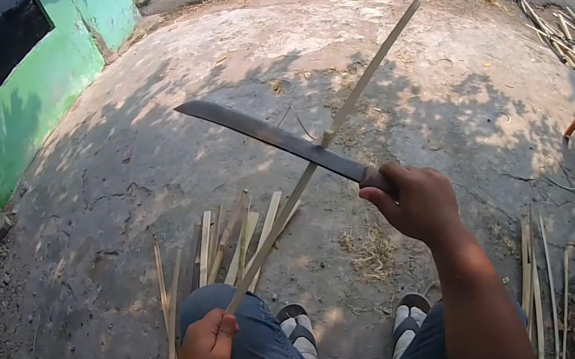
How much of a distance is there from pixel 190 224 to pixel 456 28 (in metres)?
1.85

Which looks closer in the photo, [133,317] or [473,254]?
[473,254]

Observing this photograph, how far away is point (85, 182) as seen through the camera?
3.809ft

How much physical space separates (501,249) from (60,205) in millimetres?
1761

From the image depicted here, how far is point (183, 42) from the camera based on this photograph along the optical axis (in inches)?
76.02

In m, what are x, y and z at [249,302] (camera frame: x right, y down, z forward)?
(-0.063, 0.190, 0.442)

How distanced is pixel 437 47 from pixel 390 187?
144.5 cm

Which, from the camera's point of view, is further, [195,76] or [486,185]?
[195,76]

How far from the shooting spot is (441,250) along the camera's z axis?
330mm

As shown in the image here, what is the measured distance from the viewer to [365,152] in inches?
41.22

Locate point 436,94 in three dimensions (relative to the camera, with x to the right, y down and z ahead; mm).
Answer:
(636, -397, 1173)

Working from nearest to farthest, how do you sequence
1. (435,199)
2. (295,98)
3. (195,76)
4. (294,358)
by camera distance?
(435,199), (294,358), (295,98), (195,76)

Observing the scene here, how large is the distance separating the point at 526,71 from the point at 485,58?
253mm

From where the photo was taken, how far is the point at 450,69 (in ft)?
4.18

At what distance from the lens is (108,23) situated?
2.08 meters

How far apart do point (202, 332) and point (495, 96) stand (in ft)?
4.71

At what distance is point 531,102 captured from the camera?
1059 millimetres

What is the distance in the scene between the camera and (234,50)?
171.1 cm

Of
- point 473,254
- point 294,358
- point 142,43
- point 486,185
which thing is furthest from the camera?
point 142,43

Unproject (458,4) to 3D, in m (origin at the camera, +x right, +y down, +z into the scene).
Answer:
(1.228, -1.415, 1.756)

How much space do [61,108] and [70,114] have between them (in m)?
0.16

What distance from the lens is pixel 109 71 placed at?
6.320 feet

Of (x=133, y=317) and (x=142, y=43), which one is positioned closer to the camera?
(x=133, y=317)
